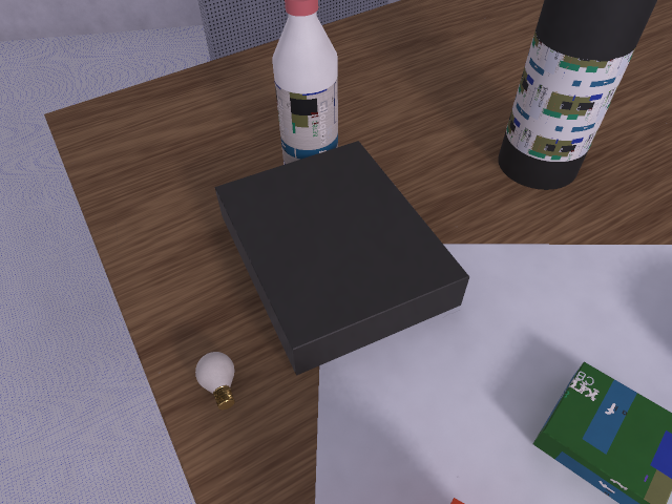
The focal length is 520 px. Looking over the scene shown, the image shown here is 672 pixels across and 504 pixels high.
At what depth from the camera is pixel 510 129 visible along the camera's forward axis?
571mm

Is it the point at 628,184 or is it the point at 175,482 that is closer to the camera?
the point at 628,184

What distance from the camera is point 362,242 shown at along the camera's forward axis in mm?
478

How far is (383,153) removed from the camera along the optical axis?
0.628m

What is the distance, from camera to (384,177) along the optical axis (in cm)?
53.3

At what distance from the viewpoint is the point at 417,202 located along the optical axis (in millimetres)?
575

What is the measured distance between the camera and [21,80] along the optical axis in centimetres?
218.0

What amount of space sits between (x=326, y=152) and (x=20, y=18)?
2.480 meters

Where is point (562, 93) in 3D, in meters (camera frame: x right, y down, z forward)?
(0.211, -0.148, 0.497)

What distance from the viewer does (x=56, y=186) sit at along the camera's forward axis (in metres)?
1.750

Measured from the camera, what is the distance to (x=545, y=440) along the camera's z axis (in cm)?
38.9

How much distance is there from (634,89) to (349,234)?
0.483 m

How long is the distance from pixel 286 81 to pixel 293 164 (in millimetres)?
87

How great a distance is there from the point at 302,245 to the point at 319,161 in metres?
0.118

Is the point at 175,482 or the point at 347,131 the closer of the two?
the point at 347,131

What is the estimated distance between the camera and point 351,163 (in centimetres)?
54.8

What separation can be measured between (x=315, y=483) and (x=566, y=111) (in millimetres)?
405

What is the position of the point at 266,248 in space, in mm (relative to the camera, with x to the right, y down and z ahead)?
(-64, -3, 474)

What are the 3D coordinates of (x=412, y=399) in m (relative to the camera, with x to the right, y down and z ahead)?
(0.062, 0.120, 0.428)

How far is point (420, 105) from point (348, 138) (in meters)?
0.116
